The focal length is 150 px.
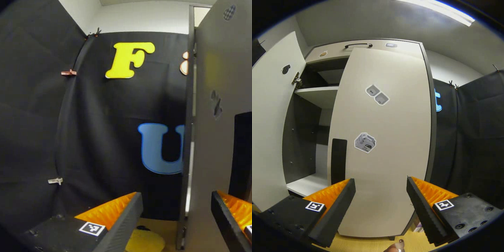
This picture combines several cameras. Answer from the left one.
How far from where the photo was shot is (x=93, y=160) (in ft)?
2.815

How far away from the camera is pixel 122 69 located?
0.879 metres

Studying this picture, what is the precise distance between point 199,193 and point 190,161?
91 millimetres

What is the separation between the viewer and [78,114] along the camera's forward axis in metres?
0.872

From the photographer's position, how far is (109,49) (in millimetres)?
905

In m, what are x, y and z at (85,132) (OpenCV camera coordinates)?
(-0.241, 0.046, 0.866)

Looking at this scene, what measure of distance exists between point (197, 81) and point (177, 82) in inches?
21.27

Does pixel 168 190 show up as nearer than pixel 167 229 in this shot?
No

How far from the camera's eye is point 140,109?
0.846 m

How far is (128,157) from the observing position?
0.845m

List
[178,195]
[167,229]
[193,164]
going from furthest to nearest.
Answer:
[178,195]
[167,229]
[193,164]

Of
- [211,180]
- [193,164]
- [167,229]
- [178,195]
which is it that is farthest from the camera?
[178,195]

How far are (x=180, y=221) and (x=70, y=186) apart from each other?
0.703 meters

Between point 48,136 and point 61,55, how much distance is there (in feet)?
1.707

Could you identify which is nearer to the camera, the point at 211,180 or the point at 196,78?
the point at 211,180

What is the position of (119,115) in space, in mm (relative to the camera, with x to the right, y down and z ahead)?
(-42, -69, 861)

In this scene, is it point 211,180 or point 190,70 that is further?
point 190,70

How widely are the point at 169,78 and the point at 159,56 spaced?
0.187 meters

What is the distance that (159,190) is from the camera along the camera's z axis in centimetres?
80.8

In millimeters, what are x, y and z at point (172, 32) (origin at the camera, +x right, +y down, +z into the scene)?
(270, -783, 866)

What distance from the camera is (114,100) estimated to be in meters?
0.867

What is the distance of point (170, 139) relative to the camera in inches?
31.78

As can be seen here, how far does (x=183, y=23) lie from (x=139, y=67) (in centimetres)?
57.7
